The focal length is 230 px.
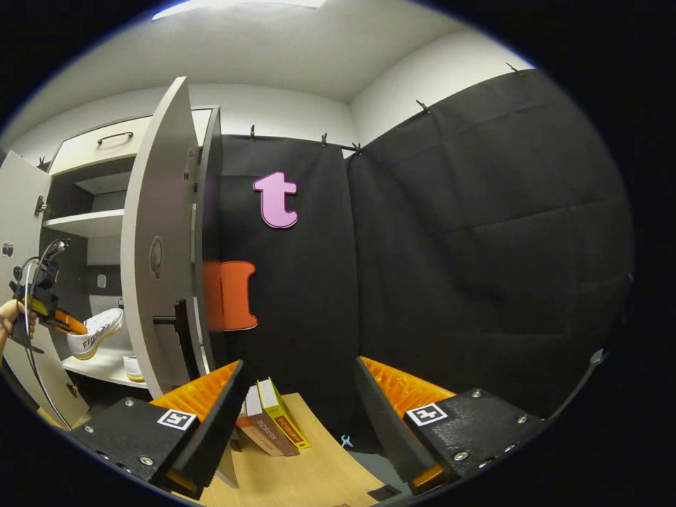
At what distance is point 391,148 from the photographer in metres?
0.90

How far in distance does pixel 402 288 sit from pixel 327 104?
2.08 meters

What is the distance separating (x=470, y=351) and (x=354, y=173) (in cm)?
102.0

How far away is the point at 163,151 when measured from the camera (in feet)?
0.56

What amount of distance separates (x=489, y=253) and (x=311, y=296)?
0.68m

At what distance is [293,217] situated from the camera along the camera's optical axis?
90.0 cm

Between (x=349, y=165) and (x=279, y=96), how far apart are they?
1.38 meters

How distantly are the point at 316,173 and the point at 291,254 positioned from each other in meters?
0.45

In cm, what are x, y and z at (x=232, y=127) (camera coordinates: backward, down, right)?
(-133.0, -112.3, -74.9)

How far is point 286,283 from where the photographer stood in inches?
33.50

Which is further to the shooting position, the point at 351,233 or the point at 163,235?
the point at 351,233

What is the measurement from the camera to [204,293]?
0.34m

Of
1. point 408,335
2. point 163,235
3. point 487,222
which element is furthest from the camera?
point 408,335

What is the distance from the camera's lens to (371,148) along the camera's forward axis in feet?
3.34

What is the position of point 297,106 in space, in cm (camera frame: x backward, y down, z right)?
(-162.4, -153.2, -29.0)

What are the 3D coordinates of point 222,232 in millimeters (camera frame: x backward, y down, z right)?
(-764, -93, -431)

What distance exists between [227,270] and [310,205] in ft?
1.51

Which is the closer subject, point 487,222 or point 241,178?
point 487,222

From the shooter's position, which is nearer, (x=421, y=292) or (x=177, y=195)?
(x=177, y=195)

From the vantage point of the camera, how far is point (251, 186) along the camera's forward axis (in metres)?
0.84

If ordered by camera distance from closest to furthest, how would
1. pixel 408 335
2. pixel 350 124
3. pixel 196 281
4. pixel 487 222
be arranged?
pixel 196 281 < pixel 487 222 < pixel 408 335 < pixel 350 124

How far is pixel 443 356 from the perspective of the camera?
0.63m

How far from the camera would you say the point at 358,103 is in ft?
5.79
